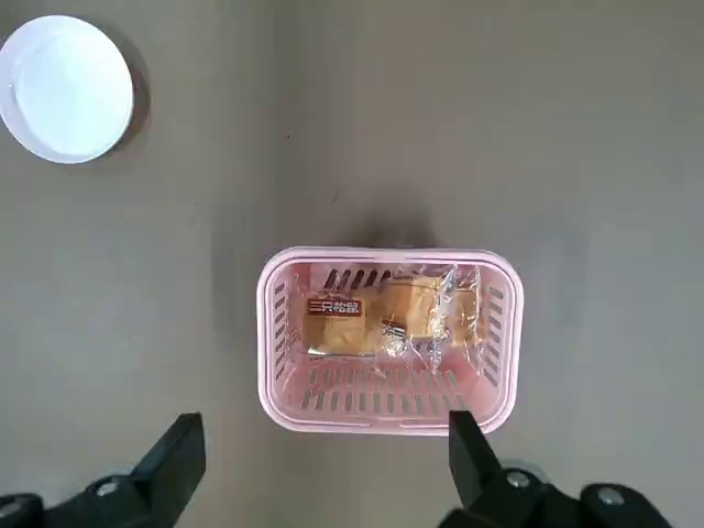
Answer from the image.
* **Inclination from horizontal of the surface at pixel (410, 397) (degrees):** 81°
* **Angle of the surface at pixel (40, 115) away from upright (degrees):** 89°
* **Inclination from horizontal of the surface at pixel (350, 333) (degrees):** 5°
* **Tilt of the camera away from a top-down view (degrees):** 8°
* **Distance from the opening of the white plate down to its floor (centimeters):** 1.1 centimetres
